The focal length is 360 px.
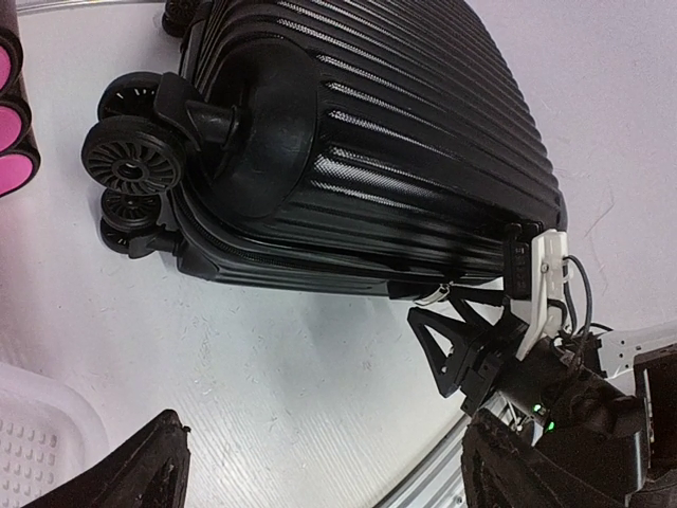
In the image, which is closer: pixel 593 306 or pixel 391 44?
pixel 391 44

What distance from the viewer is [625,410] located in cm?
14.8

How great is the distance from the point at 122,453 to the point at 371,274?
23.0 centimetres

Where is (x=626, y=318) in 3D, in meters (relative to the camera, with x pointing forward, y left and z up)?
(0.534, -0.582, -0.136)

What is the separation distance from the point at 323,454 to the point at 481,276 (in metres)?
0.235

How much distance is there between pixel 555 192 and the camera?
291 mm

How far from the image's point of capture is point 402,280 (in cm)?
31.4

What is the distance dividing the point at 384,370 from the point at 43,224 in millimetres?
377

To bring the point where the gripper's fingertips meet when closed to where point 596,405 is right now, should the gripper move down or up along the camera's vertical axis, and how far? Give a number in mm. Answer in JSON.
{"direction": "down", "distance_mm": 41}

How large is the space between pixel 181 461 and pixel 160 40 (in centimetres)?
47.1

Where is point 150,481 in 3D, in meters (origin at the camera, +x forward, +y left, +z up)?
(0.071, 0.045, -0.059)

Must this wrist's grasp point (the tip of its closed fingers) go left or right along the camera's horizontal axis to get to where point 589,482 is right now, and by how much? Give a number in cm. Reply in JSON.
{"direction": "right", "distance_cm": 13.3}

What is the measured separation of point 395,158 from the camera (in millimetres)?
178

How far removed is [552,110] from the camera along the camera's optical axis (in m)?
0.547

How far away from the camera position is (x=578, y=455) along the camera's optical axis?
13.4 centimetres

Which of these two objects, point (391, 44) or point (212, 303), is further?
point (212, 303)

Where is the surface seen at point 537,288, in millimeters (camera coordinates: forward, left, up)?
(213, -139, -26)

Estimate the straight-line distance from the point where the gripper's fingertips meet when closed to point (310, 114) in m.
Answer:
0.127

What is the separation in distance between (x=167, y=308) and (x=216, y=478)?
0.155 meters

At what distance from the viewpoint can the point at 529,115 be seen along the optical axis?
1.075ft

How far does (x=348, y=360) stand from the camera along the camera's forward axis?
1.211 ft

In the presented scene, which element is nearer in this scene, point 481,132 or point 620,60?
point 481,132

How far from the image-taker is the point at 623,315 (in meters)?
0.538

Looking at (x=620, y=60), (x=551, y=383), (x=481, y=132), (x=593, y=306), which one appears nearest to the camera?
(x=551, y=383)

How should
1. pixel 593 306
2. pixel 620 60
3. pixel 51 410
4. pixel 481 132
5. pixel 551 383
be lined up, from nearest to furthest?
pixel 51 410 < pixel 551 383 < pixel 481 132 < pixel 620 60 < pixel 593 306

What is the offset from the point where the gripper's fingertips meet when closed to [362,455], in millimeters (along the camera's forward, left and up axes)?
(242, -35, -163)

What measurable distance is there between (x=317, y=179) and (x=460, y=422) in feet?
1.327
